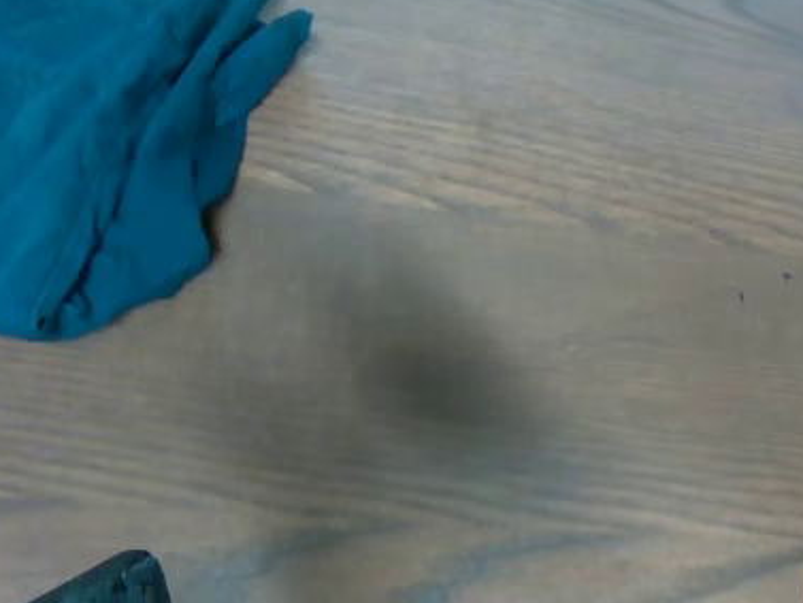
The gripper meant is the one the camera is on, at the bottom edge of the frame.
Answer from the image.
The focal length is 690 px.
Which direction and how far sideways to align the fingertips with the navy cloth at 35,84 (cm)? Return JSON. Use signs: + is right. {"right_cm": -23.7}
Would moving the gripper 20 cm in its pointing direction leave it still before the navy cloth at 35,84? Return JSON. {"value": true}
